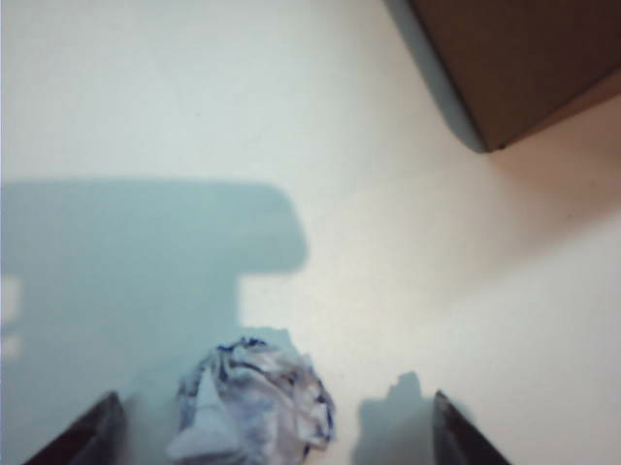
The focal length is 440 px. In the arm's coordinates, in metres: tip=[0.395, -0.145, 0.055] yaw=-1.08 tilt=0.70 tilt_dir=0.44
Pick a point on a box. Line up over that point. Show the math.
Box: at (524, 68)
Spot straight below the gripper: (275, 409)
Offset right in the image ~ 0.051 m
Offset up in the image ~ 0.074 m
Image right, in the arm's axes = (cos(yaw), sin(yaw)) = (cos(-1.08), sin(-1.08)) = (0.471, -0.882)
Image up, in the arm's axes = (-sin(yaw), cos(yaw)) = (0.882, 0.471)
Move = offset right * image right + offset up * image up = 0.051 * (0.471, -0.882) + 0.074 * (0.882, 0.471) = (0.089, -0.010) m
Target = tip + move = (0.395, -0.145) + (0.089, -0.010) = (0.484, -0.155) m
Distance to move = sqrt(0.089**2 + (-0.010)**2) = 0.090 m
Lined up to begin with (within 0.02 m)? 0.090 >= 0.02, so no
